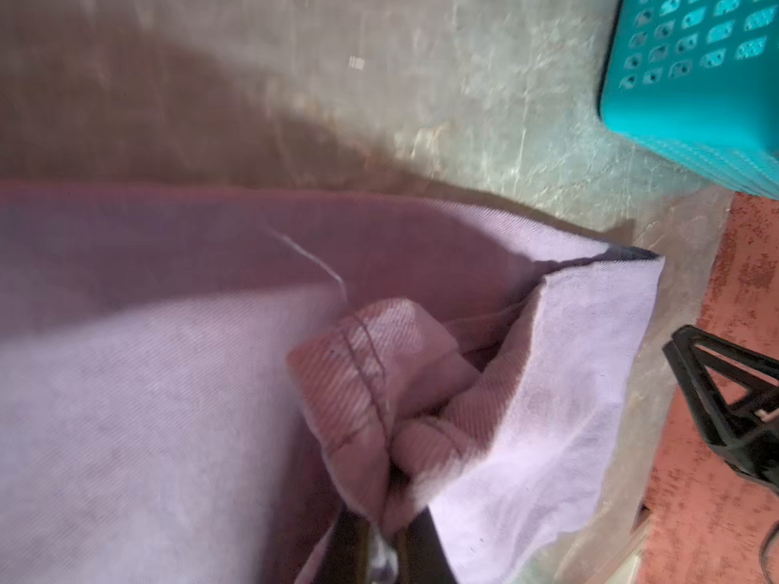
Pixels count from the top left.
> Along the hand's own axes, what displacement gets it to the cloth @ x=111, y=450? (Unit: mm)
left 80 mm / up 1 mm / forward 6 mm
> distance gripper fingertips→the teal perforated basket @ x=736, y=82? (Unit: mm)
214 mm
